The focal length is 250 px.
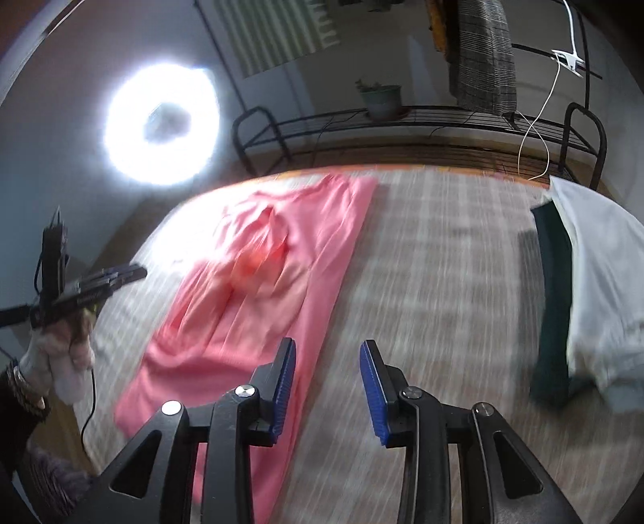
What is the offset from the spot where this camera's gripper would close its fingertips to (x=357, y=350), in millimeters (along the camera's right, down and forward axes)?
(26, 21, 65)

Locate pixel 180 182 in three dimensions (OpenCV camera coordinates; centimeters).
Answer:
(-35.6, -24.0, 51.0)

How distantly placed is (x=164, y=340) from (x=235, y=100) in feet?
3.583

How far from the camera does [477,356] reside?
158 mm

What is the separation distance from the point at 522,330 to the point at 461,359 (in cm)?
6.3

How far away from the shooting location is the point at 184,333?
0.248 meters

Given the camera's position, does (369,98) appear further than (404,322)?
Yes

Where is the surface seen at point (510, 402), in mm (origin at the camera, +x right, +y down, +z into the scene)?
(138, 90, 126)

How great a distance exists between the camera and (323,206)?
316mm

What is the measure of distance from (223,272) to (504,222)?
0.329 metres

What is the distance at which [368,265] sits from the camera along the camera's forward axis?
0.244 meters

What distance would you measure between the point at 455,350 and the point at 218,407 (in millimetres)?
170

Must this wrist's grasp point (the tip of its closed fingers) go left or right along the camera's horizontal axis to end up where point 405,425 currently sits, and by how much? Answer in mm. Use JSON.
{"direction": "right", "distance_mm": 24}

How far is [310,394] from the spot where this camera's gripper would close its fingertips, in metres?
0.076

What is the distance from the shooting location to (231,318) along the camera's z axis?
0.249 meters

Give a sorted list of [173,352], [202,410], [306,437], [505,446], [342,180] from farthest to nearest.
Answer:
[342,180] → [173,352] → [306,437] → [202,410] → [505,446]

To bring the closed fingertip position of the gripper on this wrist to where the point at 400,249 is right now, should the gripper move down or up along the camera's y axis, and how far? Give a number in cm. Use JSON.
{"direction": "up", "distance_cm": 6.7}

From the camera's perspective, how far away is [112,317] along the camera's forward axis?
0.373 metres

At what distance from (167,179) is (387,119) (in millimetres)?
729

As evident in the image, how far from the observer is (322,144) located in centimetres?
122.3

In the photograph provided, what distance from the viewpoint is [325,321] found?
0.702ft

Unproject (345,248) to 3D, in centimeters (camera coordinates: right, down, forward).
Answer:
(2.2, -3.2, 25.3)

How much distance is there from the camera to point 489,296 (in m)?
0.182

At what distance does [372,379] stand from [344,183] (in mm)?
292

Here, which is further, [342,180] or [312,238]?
[342,180]

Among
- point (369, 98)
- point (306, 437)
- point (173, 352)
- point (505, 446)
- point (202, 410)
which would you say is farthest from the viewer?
point (369, 98)

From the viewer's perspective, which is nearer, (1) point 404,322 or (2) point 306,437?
(2) point 306,437
